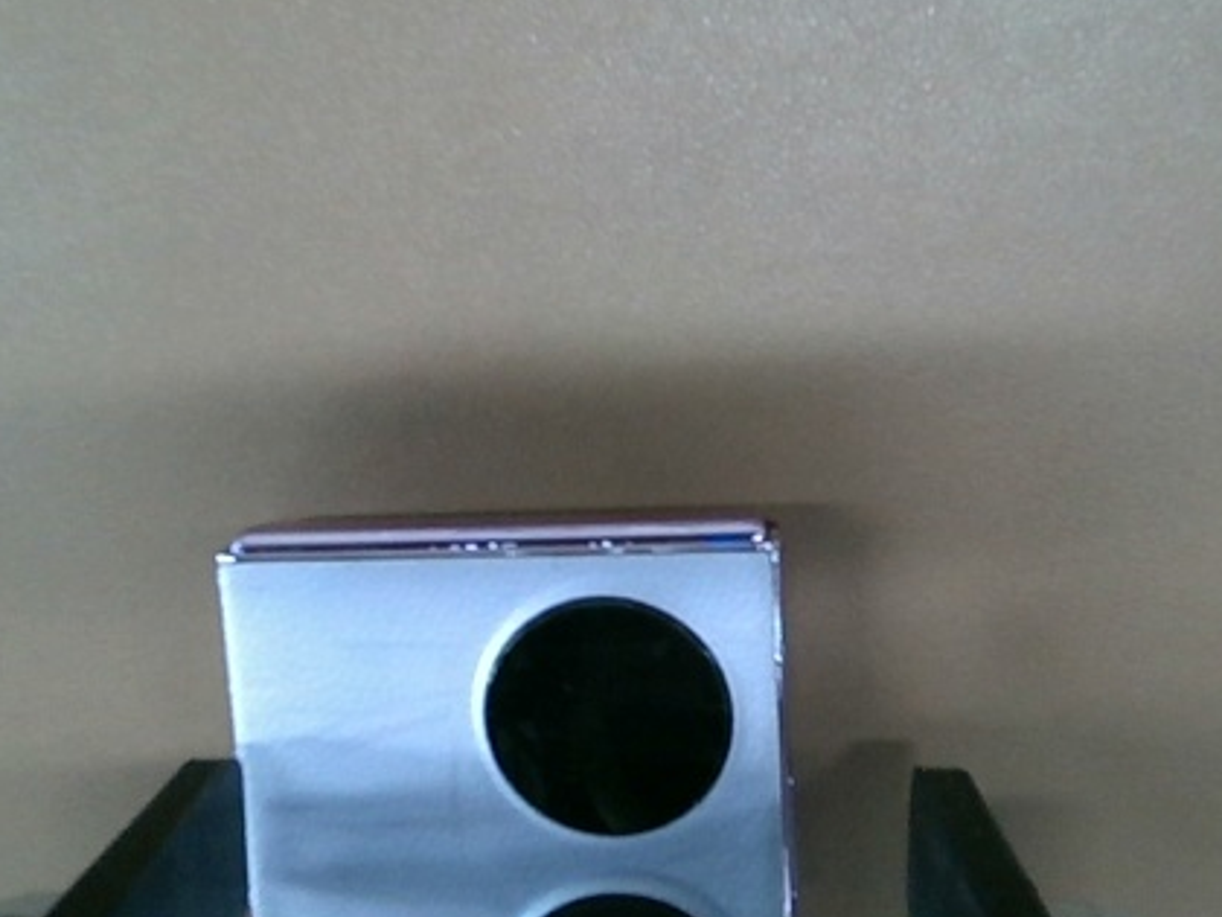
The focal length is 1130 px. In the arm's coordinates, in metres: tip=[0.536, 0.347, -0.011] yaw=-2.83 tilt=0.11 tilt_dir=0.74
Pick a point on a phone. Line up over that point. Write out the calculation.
Phone: at (510, 729)
Spot straight below the gripper: (581, 791)
Gap right in the picture ~ -0.006 m
Gap up in the picture ~ 0.019 m
Picture right, in the arm's axes = (cos(yaw), sin(yaw)) = (cos(-2.83), sin(-2.83)) = (-0.952, -0.307)
Picture up, in the arm's axes = (-sin(yaw), cos(yaw)) = (0.307, -0.952)
Move = gap right * picture right + gap up * picture up = -0.006 * (-0.952, -0.307) + 0.019 * (0.307, -0.952) = (0.012, -0.016) m
New position = tip + move = (0.536, 0.347) + (0.012, -0.016) = (0.548, 0.331) m
Length of the move = sqrt(0.012**2 + (-0.016)**2) = 0.02000 m
Already lined up (within 0.02 m)? 0.02000 >= 0.02, so no
